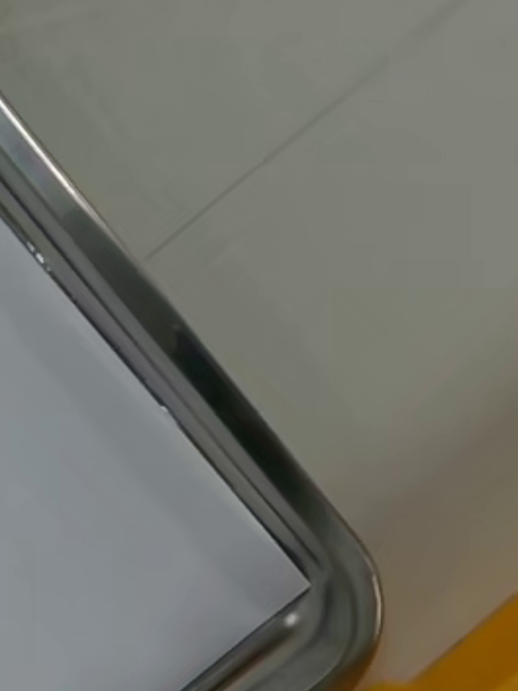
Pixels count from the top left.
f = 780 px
1. What is the true 3D distance from pixel (16, 63) to pixel (250, 623)?
a) 9.8cm
b) 47.2cm
c) 4.5cm
d) 21.5cm
d
2. Tell me the distance from the viewpoint to pixel (16, 63).
a) 50.4cm
b) 27.3cm
b
3. Camera distance of pixel (424, 348)?
a) 15.0cm
b) 28.8cm
c) 4.1cm
d) 7.8cm
b
4. What is the depth value of pixel (332, 193)?
a) 82.4cm
b) 28.5cm
c) 57.8cm
d) 40.6cm
b
5. I want to know how far pixel (434, 580) is from the camera.
a) 17.5cm
b) 10.7cm
c) 28.7cm
d) 47.2cm
c
6. depth of pixel (413, 36)
a) 28.9cm
b) 61.7cm
a
